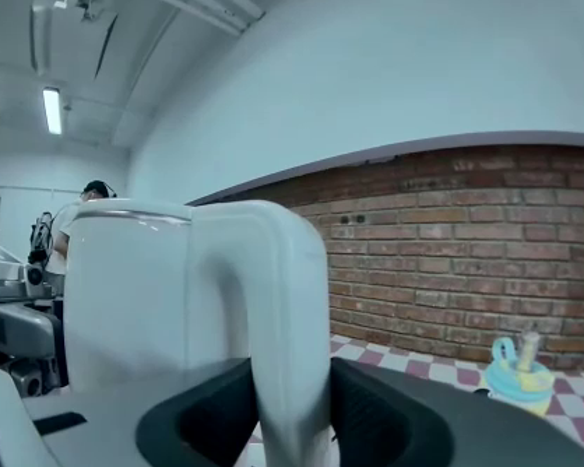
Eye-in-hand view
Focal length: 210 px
the spot at (217, 178) vs the spot at (359, 85) nearer = spot at (359, 85)
the spot at (368, 118) range from camera (mm) = 704
sensor-to-spot at (236, 98) distance (mm) = 1239
the spot at (326, 189) compared to the spot at (465, 105), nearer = spot at (465, 105)
depth at the spot at (444, 347) (mm) = 569
true distance the spot at (326, 189) to the spot at (236, 98) (mm) = 889
